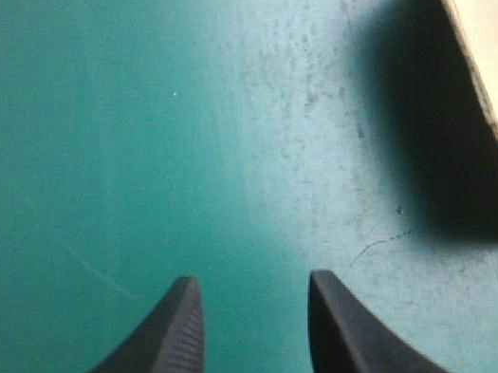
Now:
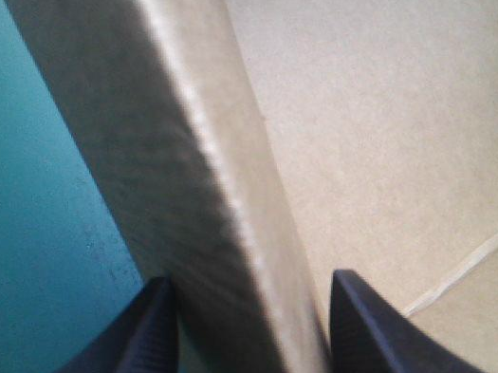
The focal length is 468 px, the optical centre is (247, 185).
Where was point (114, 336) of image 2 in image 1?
on the gripper
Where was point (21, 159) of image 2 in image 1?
out of view
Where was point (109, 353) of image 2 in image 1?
on the gripper
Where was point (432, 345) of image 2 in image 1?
on the gripper
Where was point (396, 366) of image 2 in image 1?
on the gripper
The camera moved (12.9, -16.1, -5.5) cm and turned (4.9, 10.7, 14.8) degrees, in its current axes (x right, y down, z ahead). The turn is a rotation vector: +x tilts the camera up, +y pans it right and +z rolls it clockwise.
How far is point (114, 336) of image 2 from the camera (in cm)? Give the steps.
Same point in image 1: it moves with the camera, so can't triangulate
Estimated depth: about 8.9 cm
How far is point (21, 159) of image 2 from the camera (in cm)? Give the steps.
Same point in image 1: out of view, so can't triangulate
Estimated depth: about 36.8 cm
